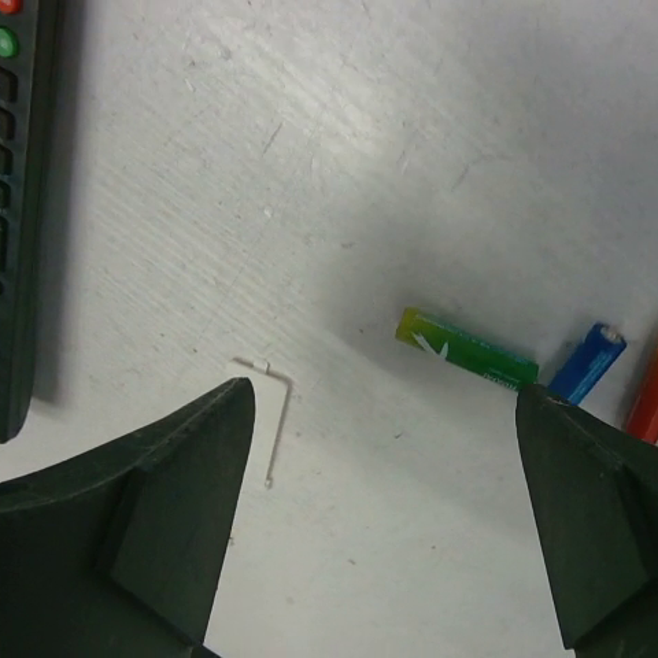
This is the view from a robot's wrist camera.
With image x growing to the right, if the target is the slim black remote and the gripper is at the green battery near (425, 332), is the error (target x minus gripper x) positive or negative? Answer: Negative
If image x increased to the left instead, would the x of the green battery near (425, 332) minus the x of the slim black remote be positive or negative? Answer: Negative
If the photo is rotated 90 degrees clockwise, which ends up farther left: the slim black remote or the green battery near (425, 332)? Answer: The green battery
